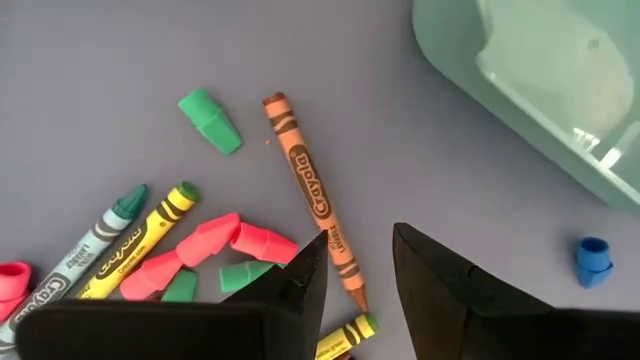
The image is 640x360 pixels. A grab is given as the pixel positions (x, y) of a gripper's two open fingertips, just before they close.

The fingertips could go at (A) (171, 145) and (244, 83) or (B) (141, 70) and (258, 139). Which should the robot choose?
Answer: A

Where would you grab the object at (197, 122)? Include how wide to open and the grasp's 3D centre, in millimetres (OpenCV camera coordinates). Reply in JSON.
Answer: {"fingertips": [[154, 159], [267, 74]], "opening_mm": 52, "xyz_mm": [-41, -24, 117]}

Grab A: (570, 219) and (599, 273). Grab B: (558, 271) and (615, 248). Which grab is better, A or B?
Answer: B

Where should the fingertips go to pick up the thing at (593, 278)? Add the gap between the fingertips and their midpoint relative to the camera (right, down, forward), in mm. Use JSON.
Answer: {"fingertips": [[552, 275], [622, 248]], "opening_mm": 33, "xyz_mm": [114, 34, 138]}

